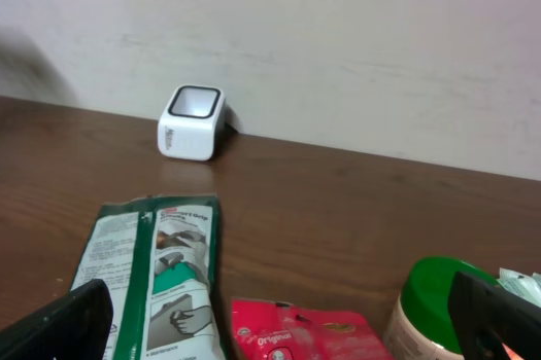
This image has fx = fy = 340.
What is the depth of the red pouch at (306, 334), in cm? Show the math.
True size ≈ 10.2 cm
Edge pixels: (234, 334), (374, 334)
Size in pixels = 374 − 234 = 140 px
Depth = focal length × true size ÷ size in pixels = 340 × 10.2 ÷ 140 = 24.8 cm
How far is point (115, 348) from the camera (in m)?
0.235
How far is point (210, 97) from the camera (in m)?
0.550
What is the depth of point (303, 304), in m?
0.304
